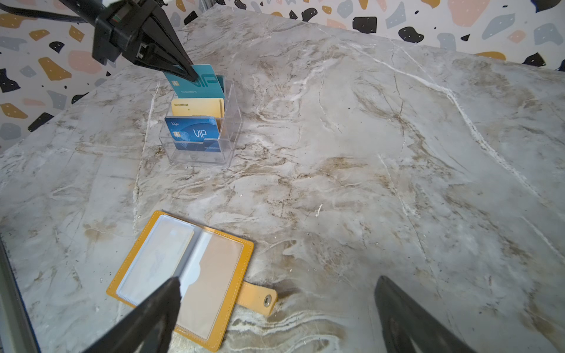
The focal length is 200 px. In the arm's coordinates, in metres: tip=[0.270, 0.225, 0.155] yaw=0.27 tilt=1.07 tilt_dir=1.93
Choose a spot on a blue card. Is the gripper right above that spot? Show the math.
Blue card: at (207, 87)
Spot straight below the gripper: (297, 303)
Offset right in the image ≈ -0.117 m
Offset up in the image ≈ 0.265 m
Image right, in the arm's axes = (cos(yaw), sin(yaw)) = (cos(0.27), sin(0.27)) = (0.964, 0.267)
Image up, in the arm's axes = (-sin(yaw), cos(yaw)) = (-0.267, 0.964)
Move = offset right * image right + offset up * image up = -0.117 * (0.964, 0.267) + 0.265 * (-0.267, 0.964) = (-0.184, 0.224) m
New position = tip + move = (0.270, 0.225) + (-0.184, 0.224) = (0.086, 0.449) m
Distance to move = sqrt((-0.184)^2 + 0.224^2) = 0.290 m
Lined up (within 0.02 m)? 0.290 >= 0.02, so no
